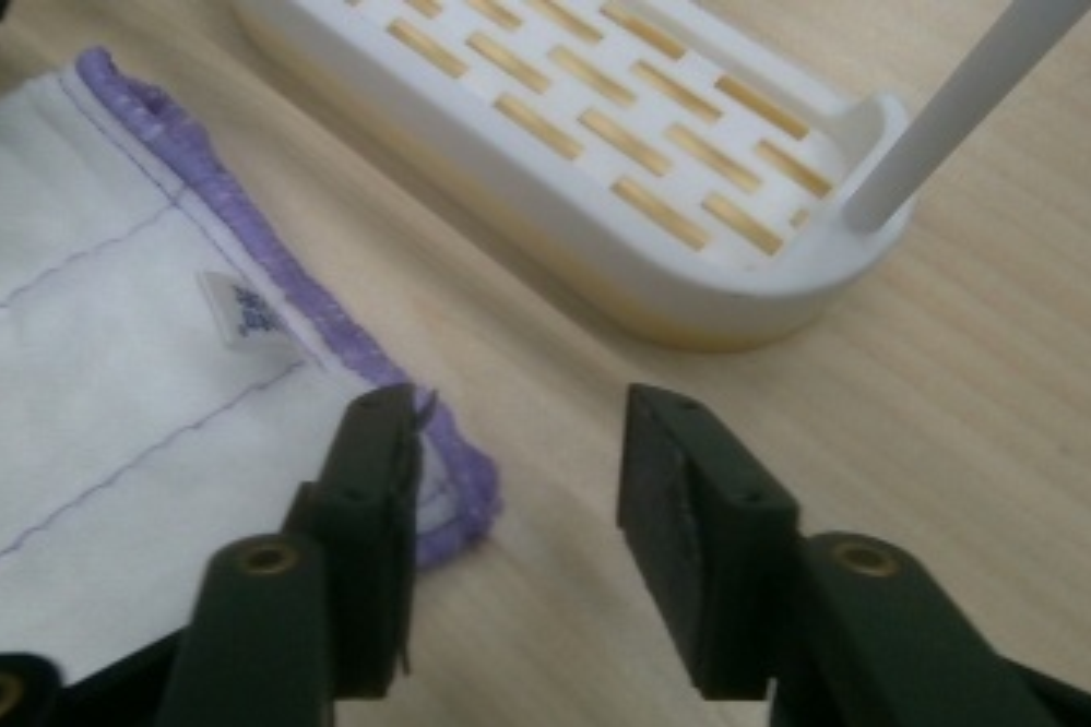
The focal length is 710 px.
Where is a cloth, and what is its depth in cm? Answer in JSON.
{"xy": [27, 433], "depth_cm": 13.9}
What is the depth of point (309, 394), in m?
0.14
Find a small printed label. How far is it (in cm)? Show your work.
Position in the image: (250, 322)
Edge pixels: (223, 333), (260, 296)
Size in the image = √((260 − 223)² + (333 − 296)²) = 52 px
True size ≈ 1.1 cm
Distance from the camera = focal length × true size / size in the image = 710 × 1.1 / 52 = 15.0 cm
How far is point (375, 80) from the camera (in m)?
0.14
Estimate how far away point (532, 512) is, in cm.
13.3
